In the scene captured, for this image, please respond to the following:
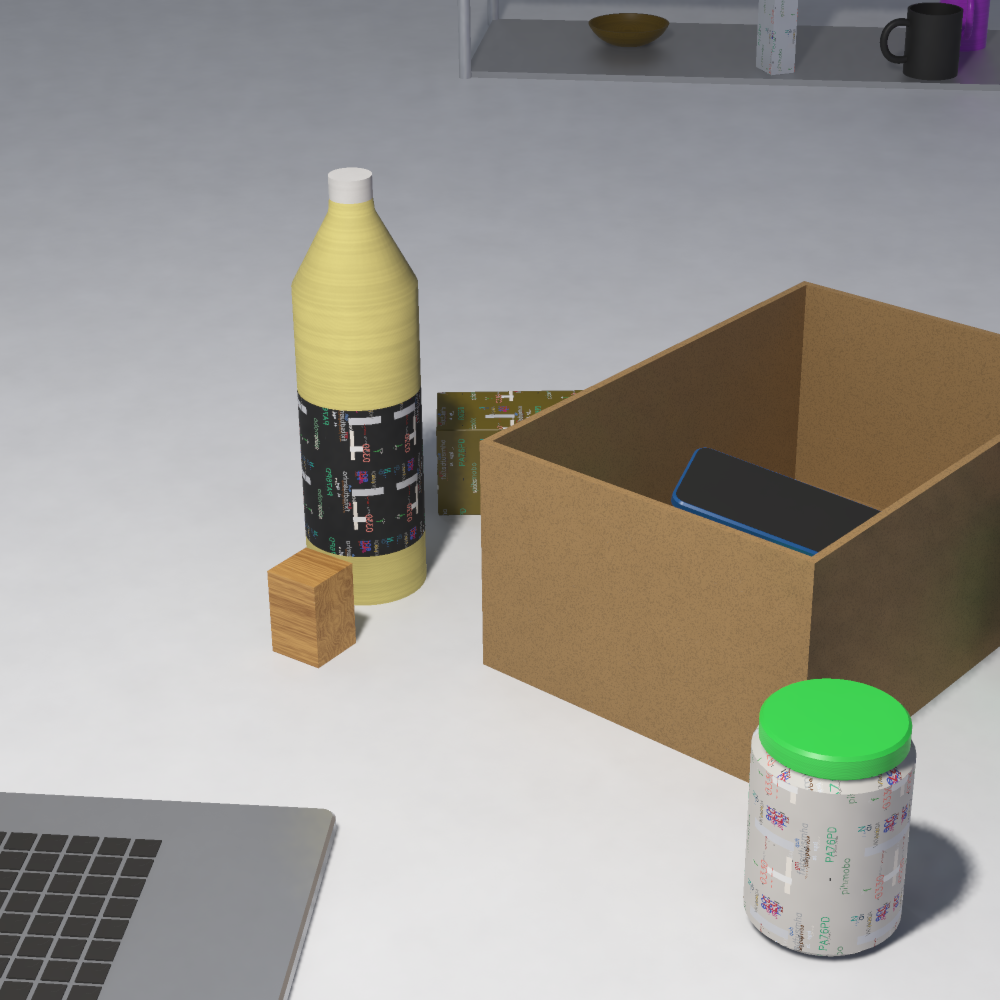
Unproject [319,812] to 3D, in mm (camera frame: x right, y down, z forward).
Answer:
(-110, 190, 1275)

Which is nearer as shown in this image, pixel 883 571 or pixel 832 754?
pixel 832 754

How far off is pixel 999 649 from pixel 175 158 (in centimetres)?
135.3

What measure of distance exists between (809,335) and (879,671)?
0.388 m

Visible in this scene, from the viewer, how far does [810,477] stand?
1.685 meters

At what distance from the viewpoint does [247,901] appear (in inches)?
47.17

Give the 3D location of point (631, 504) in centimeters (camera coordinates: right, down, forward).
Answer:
(8.2, 0.3, 130.2)

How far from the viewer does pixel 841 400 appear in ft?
5.374

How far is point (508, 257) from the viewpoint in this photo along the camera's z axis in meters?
2.170

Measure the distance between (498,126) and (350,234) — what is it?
1.200 m

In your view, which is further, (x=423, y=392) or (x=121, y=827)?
(x=423, y=392)

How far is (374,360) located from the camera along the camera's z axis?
1.441 metres

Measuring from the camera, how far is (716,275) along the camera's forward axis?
2118 mm

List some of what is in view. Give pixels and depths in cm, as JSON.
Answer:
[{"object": "bottle", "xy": [361, 396], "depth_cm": 145.0}, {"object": "jar", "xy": [828, 816], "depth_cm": 111.9}]

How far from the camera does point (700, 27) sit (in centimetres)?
297.3

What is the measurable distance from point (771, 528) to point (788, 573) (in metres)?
0.191

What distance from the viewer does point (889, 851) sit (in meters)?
1.141

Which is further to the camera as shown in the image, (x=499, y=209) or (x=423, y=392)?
(x=499, y=209)
